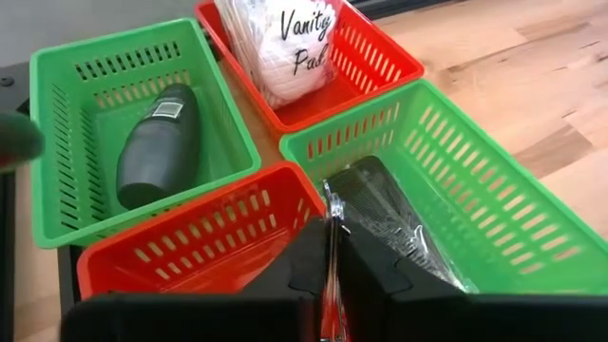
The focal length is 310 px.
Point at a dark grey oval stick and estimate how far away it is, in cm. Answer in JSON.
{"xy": [159, 156], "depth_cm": 18.4}
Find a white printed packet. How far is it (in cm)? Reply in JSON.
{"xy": [279, 29], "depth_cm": 21.2}
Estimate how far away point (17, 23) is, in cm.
30.3
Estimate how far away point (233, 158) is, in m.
0.217
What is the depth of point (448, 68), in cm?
29.9
